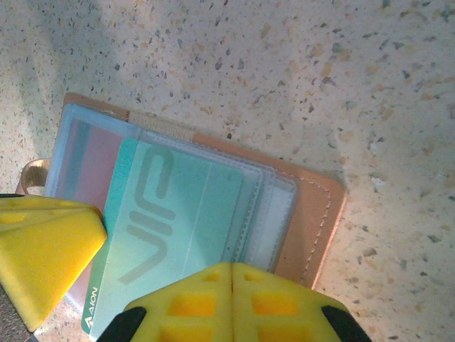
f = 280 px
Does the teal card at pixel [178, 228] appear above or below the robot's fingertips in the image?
The teal card at pixel [178, 228] appears above the robot's fingertips in the image.
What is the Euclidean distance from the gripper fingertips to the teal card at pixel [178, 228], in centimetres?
2.7 cm in a straight line.
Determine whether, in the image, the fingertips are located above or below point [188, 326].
The fingertips appear above point [188, 326] in the image.
